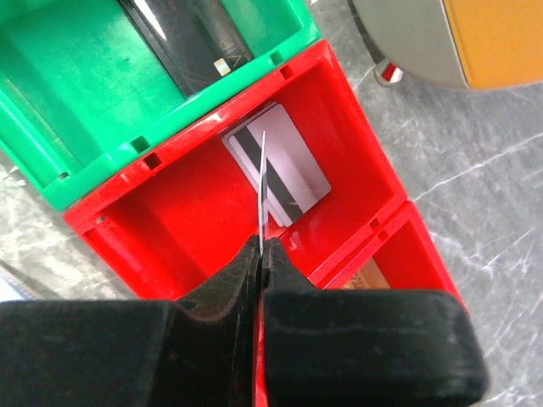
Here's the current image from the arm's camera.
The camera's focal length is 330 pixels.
* **the silver card at (293, 170) vs the surface at (492, 116) nearer:** The silver card at (293, 170)
* **the red bin at (170, 238) distance from lens:** 24.2 cm
* **depth order the surface at (372, 303) vs the surface at (34, 123) - farther:** The surface at (34, 123)
* **farthest of the surface at (22, 31) and the surface at (500, 275):** The surface at (500, 275)
